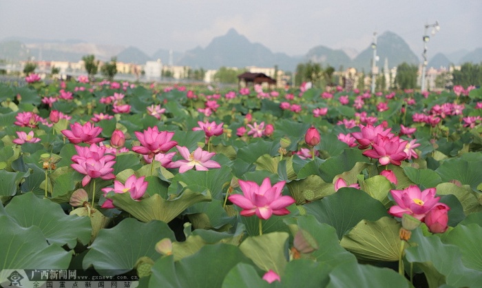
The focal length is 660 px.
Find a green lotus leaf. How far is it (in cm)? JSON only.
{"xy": [160, 204], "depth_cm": 225.2}
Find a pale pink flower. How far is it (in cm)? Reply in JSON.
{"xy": [195, 160], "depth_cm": 287.5}
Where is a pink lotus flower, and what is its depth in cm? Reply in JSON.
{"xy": [262, 199], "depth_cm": 203.1}
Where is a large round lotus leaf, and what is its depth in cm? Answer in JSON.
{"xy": [125, 246], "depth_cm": 219.6}
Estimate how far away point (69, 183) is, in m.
2.693
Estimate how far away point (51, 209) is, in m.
2.410
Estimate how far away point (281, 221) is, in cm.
226.8
